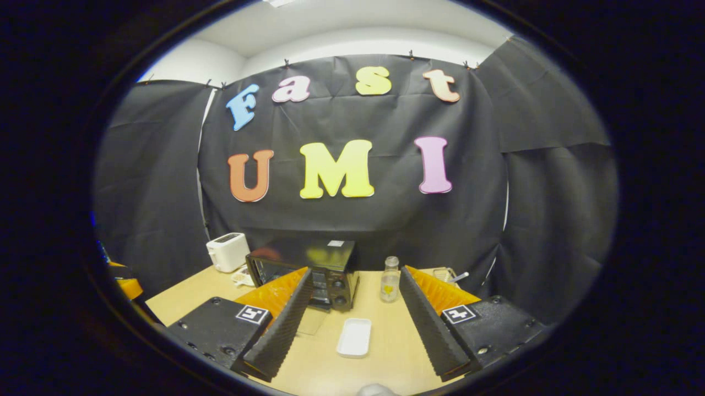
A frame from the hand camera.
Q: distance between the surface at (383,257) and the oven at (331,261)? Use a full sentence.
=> distance from the surface at (383,257) to the oven at (331,261) is roughly 42.8 cm
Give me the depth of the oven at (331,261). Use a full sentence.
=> The z-distance from the camera to the oven at (331,261) is 45.6 cm.
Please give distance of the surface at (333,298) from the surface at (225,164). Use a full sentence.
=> Taking depth into account, the surface at (333,298) and the surface at (225,164) are 100.3 cm apart.
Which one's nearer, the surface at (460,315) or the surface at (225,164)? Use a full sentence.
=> Depth-wise, of the surface at (460,315) and the surface at (225,164), the nearer is the surface at (460,315).
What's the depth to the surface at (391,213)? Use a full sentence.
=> The surface at (391,213) has a depth from the camera of 79.5 cm.
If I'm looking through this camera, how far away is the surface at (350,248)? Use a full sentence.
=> Looking through the camera, the surface at (350,248) is about 54.7 cm away.
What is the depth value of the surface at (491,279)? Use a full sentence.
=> The camera is separated from the surface at (491,279) by 72.5 cm.
